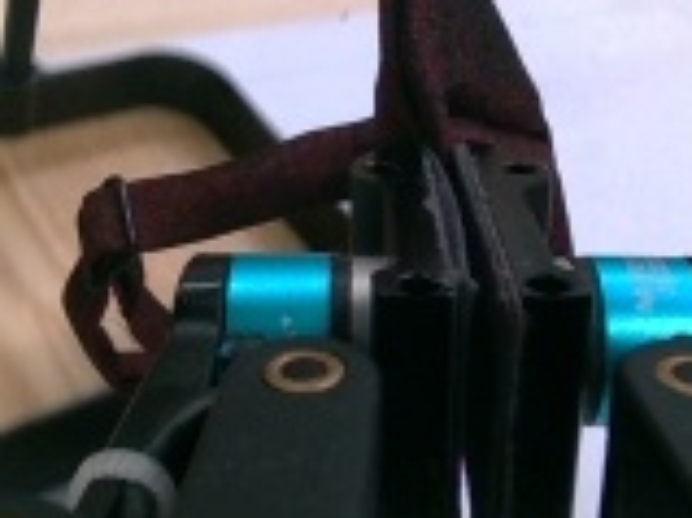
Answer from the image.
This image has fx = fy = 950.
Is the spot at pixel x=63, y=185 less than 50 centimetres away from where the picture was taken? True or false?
true
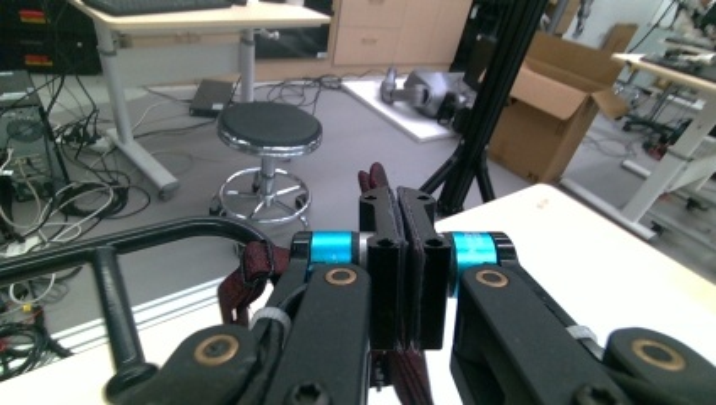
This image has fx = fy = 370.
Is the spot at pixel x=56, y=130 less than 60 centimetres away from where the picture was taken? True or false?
false
